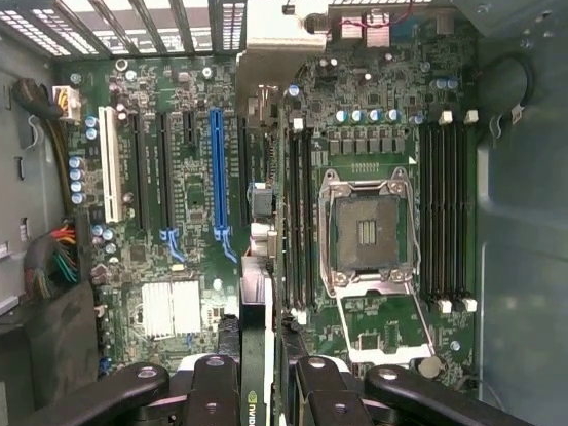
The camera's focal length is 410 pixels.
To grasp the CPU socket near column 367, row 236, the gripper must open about 8cm.
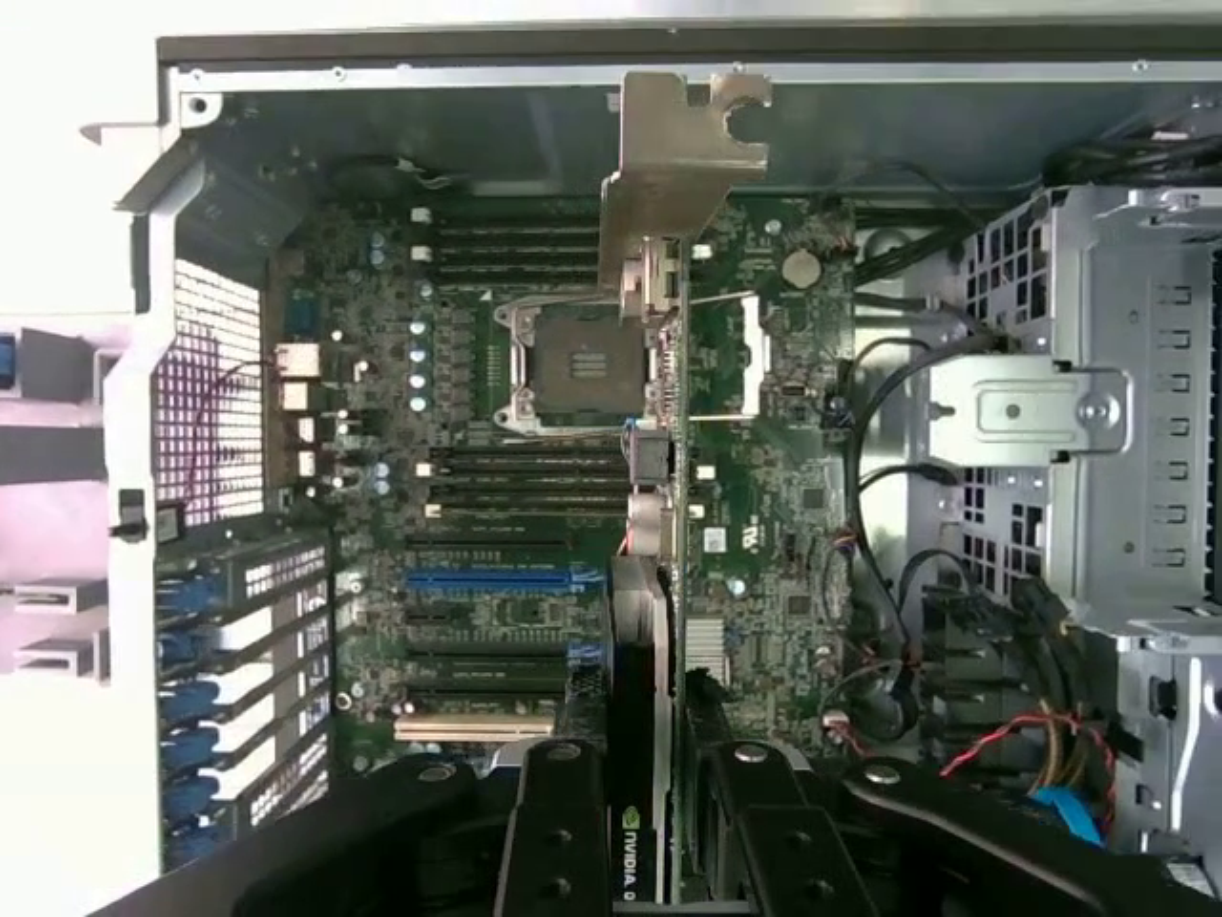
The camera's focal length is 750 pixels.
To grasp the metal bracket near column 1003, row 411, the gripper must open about 5cm.
